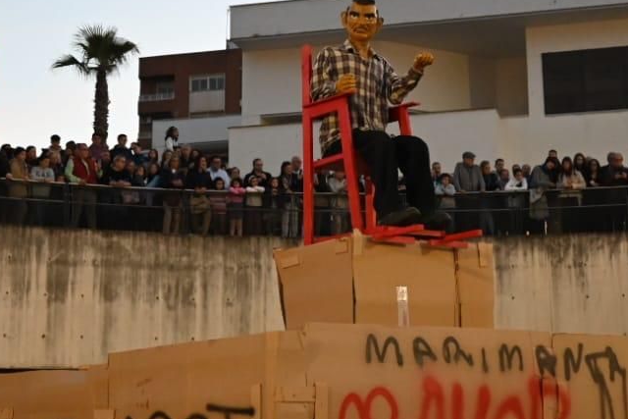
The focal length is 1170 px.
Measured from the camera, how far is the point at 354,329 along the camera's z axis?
5.74 meters

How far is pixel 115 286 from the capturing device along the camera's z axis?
1927 cm

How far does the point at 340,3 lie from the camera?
31783 millimetres

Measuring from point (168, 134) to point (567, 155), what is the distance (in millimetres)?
12321

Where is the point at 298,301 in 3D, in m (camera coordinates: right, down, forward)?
(-0.10, 0.60, 7.72)

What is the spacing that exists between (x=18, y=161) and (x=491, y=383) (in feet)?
47.6

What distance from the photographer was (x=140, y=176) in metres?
20.3

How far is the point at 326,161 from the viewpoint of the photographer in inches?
324

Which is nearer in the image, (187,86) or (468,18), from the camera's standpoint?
(468,18)

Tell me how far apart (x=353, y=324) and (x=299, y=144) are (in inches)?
1001

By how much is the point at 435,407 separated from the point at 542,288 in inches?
569

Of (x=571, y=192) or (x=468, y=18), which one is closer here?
(x=571, y=192)

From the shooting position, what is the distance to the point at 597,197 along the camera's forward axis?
1990cm

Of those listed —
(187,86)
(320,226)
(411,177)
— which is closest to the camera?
(411,177)

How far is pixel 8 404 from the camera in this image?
7.50 m

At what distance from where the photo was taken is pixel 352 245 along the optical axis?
7.11 meters

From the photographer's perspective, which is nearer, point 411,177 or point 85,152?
point 411,177

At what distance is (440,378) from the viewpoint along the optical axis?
6041 millimetres

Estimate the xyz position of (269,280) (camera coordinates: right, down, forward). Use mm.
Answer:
(-752, 1190, 20047)

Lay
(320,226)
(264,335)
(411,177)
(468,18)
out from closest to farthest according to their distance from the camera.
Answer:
1. (264,335)
2. (411,177)
3. (320,226)
4. (468,18)

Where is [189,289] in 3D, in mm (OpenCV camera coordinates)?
(-2051, 1322, 19611)

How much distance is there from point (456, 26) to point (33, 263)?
15.8 m

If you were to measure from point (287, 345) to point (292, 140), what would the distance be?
83.7 ft
